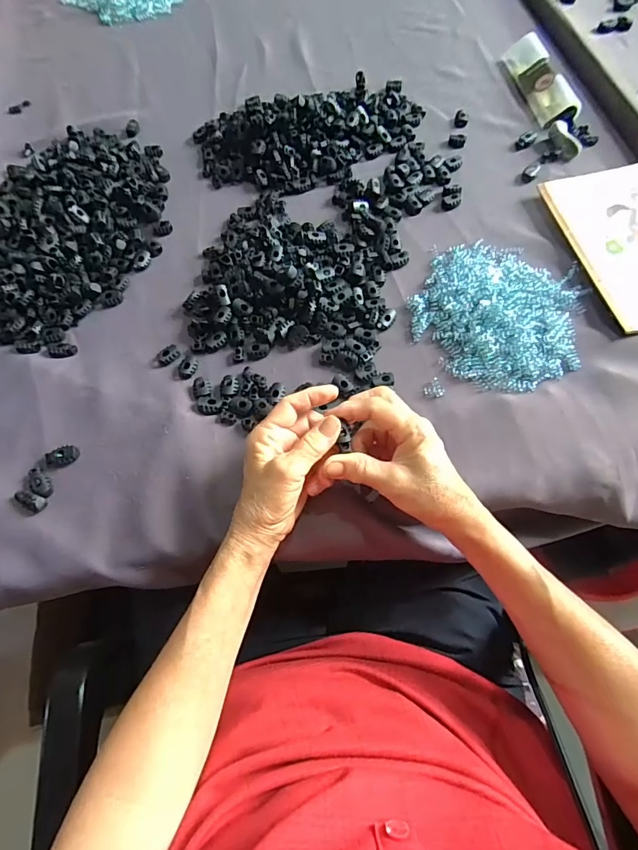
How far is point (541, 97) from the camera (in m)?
0.531
